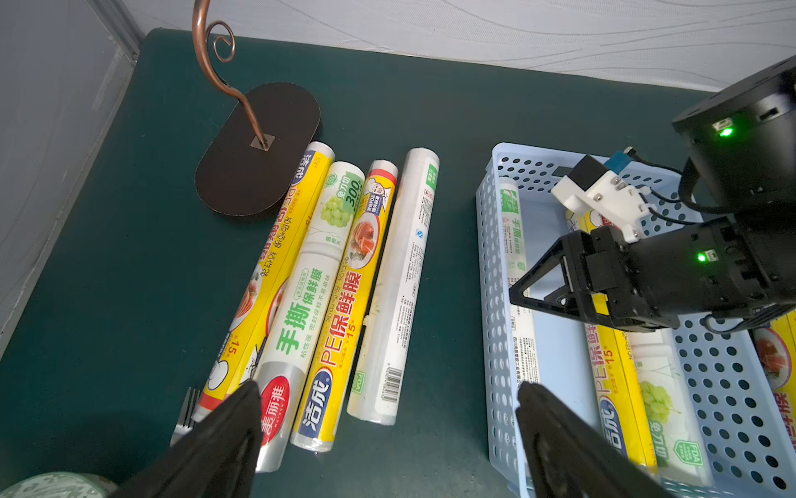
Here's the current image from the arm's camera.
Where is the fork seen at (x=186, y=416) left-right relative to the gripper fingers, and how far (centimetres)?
Roughly 20.5 cm left.
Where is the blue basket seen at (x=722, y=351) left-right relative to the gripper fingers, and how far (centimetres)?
Roughly 34.5 cm right.
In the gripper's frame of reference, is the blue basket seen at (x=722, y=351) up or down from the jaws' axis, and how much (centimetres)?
Move the gripper 14.0 cm down.
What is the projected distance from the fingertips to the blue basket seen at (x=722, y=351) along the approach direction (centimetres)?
14.9 cm.
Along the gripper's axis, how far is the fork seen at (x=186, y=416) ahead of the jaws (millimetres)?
About 112 mm along the axis.
